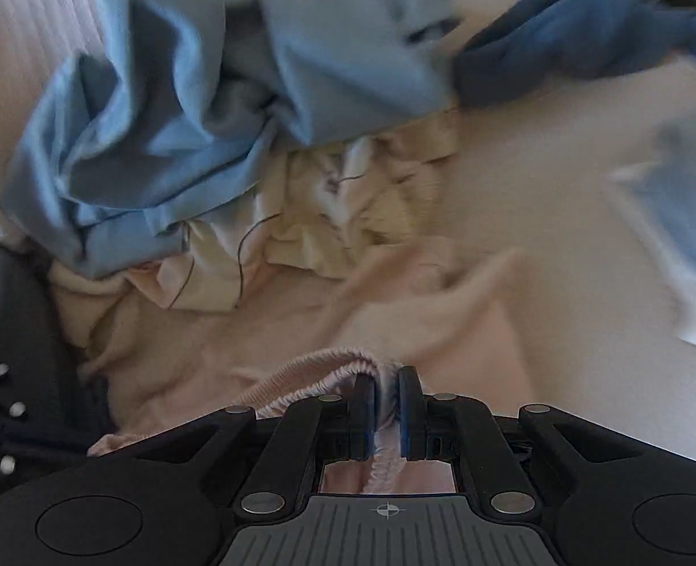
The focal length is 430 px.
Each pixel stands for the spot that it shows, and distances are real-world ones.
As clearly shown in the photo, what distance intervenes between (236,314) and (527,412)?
0.599ft

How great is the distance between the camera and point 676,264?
0.605 feet

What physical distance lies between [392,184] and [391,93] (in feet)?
0.20

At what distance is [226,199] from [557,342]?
181 mm

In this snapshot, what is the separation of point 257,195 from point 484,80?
153mm

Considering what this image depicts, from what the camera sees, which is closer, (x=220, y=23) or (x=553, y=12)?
(x=220, y=23)

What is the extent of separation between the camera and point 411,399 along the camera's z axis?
104mm

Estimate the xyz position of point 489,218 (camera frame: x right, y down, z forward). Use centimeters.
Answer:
(7.9, -3.6, 22.8)

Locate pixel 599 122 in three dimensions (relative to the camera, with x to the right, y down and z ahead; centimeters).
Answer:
(16.6, -10.8, 23.5)

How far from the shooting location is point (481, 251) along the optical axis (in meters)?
0.22

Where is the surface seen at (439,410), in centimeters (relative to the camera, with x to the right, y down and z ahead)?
(2.2, 3.1, 9.9)

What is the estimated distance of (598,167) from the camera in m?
0.22

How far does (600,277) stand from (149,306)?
0.26 m

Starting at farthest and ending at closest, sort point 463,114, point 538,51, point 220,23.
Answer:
point 463,114, point 538,51, point 220,23

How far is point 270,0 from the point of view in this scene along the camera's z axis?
0.16m

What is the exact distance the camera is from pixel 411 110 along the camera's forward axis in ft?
0.58

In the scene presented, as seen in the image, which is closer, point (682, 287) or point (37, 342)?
point (682, 287)

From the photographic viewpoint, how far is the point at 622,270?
201mm

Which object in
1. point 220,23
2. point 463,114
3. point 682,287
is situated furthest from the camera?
point 463,114

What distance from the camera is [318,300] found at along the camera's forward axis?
0.754ft

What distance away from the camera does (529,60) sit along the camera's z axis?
0.716 ft

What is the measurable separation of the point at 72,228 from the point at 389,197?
0.613ft

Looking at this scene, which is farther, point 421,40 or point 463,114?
point 463,114
